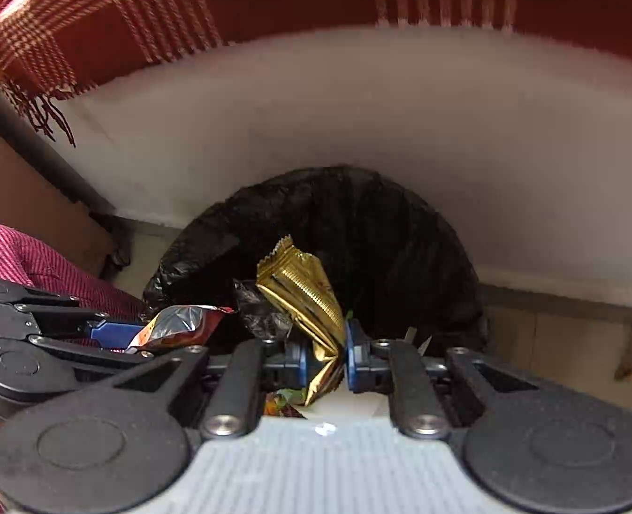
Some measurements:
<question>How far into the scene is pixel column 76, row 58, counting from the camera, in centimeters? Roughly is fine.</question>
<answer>It's about 25 centimeters away.</answer>
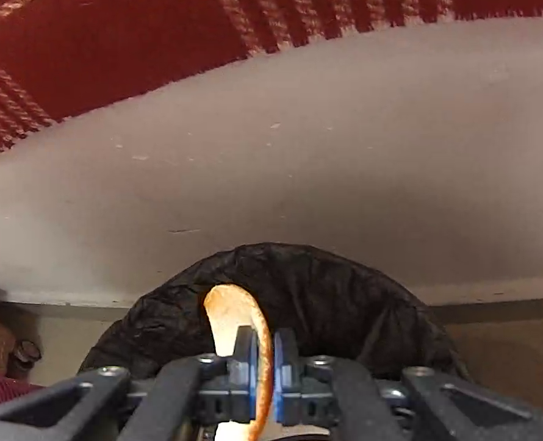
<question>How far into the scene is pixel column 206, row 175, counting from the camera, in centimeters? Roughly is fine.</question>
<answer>It's about 35 centimeters away.</answer>
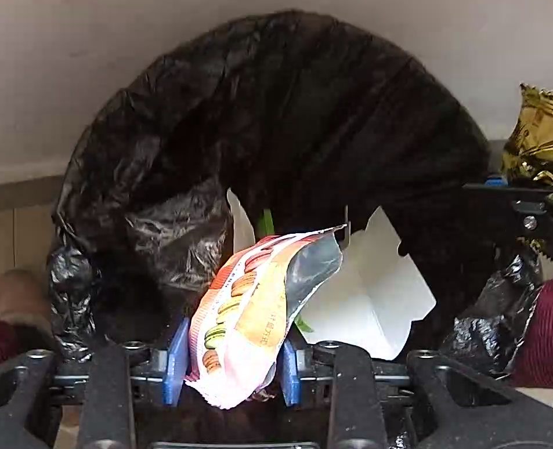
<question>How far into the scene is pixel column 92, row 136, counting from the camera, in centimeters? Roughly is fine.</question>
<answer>It's about 20 centimeters away.</answer>
